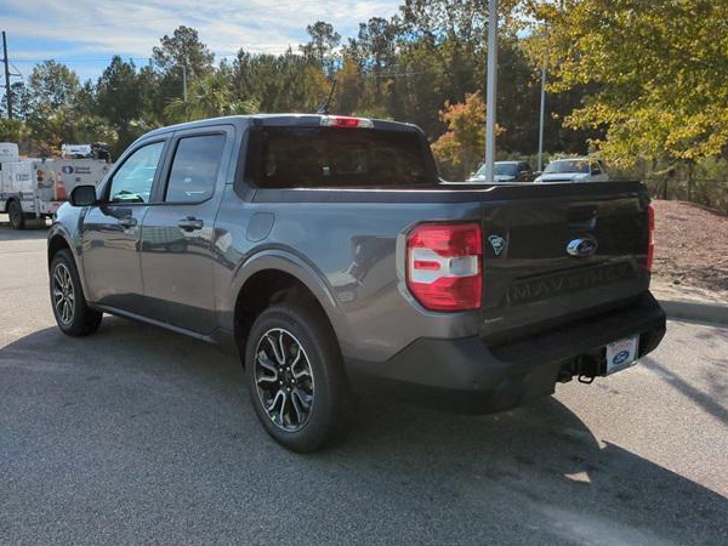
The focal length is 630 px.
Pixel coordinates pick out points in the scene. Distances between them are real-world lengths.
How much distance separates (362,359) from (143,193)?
2.59 m

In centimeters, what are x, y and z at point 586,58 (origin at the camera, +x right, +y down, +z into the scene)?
(304, -293, 861)

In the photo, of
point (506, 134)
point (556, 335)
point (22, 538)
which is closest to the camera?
point (22, 538)

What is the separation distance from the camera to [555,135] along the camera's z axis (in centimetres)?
5526

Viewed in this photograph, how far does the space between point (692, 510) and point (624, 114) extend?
7.23 meters

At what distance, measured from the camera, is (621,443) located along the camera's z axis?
3.66 m

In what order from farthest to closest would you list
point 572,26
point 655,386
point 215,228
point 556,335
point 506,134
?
1. point 506,134
2. point 572,26
3. point 655,386
4. point 215,228
5. point 556,335

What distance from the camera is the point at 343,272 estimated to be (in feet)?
10.1

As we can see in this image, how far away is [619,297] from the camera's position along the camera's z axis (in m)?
3.61

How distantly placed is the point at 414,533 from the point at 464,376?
72cm

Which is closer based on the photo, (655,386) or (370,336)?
(370,336)

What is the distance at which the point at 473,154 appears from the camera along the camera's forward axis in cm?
3875

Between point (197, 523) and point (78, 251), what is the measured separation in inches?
136

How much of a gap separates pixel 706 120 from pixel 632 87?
166 centimetres

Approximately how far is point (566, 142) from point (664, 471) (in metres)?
55.2

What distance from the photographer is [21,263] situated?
10.9m

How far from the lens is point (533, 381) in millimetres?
2927

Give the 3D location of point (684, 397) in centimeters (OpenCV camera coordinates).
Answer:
(223, 86, 440)

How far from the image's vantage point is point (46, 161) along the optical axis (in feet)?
58.2

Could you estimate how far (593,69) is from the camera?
339 inches

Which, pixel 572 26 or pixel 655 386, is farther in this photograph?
pixel 572 26

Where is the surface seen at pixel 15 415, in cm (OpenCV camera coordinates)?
(-227, 93, 407)

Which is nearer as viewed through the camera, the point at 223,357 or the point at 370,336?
the point at 370,336
